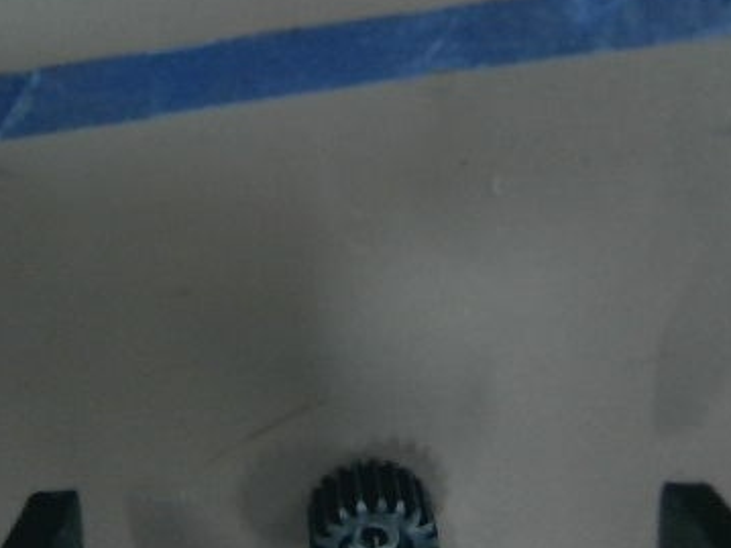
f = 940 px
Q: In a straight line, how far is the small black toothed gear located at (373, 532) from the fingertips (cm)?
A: about 0.5 cm
